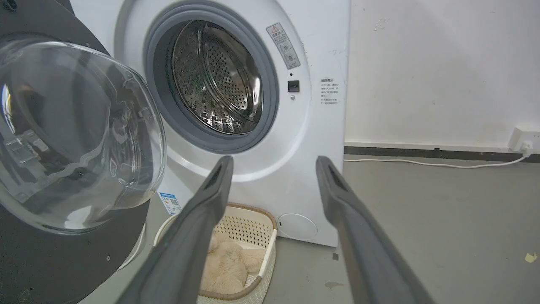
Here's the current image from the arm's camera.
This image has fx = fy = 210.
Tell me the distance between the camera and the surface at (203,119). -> 61.9 centimeters.
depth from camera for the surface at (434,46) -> 70.6 centimeters.
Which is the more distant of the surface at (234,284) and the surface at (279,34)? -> The surface at (234,284).
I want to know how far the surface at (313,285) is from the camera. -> 53.9 centimeters.
